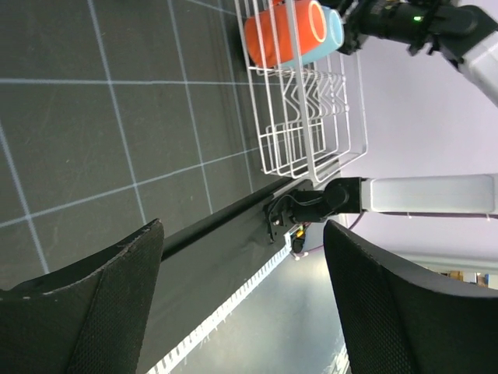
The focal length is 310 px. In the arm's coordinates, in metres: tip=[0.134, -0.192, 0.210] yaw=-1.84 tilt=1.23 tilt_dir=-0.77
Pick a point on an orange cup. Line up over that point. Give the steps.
Orange cup: pixel (310, 17)
Spot straight below the gripper: (56, 222)
Offset right in the picture ≈ 0.245 m
Offset up in the picture ≈ 0.277 m
Picture right, in the arm's axes = (cos(yaw), sin(yaw)) = (cos(-1.84), sin(-1.84)) = (-0.266, -0.964)
Picture up, in the arm's axes = (-sin(yaw), cos(yaw)) = (0.964, -0.266)
Move = offset right × picture right + offset up × picture up = 0.245 × (-0.266, -0.964) + 0.277 × (0.964, -0.266) = (0.202, -0.310) m
New position = tip + move = (0.134, -0.192) + (0.202, -0.310) = (0.336, -0.502) m
Distance to move = √(0.202² + (-0.310)²) = 0.370 m
Already lined up (within 0.02 m)? 0.370 ≥ 0.02, so no
